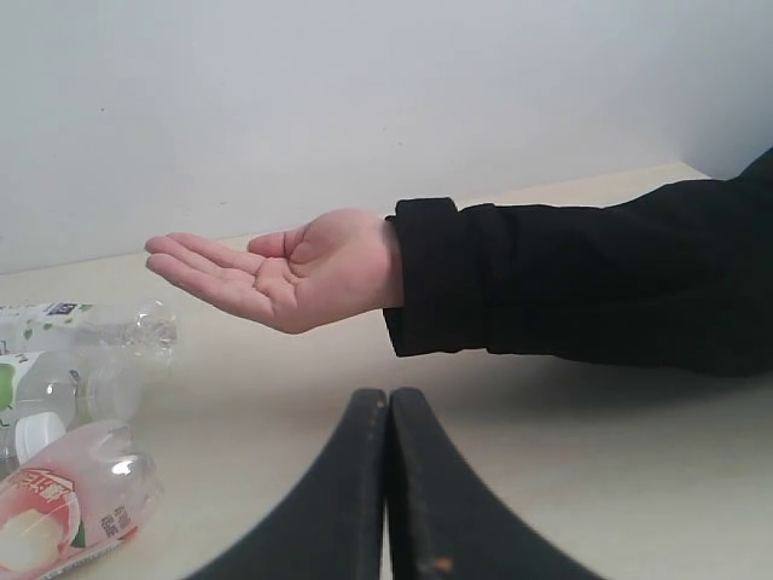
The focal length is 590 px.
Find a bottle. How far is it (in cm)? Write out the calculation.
Pixel: (81, 498)
Opposite edges: (42, 451), (95, 557)
Apparent size = √((95 - 42)² + (557 - 451)²) = 119 px
True size ≈ 6.4 cm
Distance = focal length × true size / apparent size = 590 × 6.4 / 119 = 31.7 cm
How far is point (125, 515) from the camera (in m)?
0.33
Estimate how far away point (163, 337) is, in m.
0.49
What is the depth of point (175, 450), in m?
0.41
